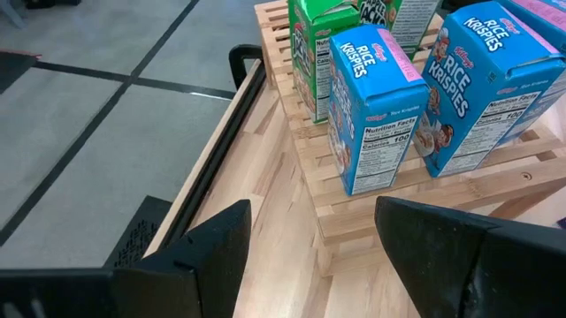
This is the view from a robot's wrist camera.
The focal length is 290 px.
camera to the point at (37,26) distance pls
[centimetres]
Approx. 242.6 centimetres.
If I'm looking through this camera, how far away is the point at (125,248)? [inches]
Approx. 26.9 inches.
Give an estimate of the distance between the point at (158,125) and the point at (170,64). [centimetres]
Approx. 58.4 centimetres.
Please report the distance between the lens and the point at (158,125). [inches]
Approx. 64.8 inches.
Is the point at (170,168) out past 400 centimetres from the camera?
No.
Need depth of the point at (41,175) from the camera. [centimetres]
Approx. 150.3 centimetres.
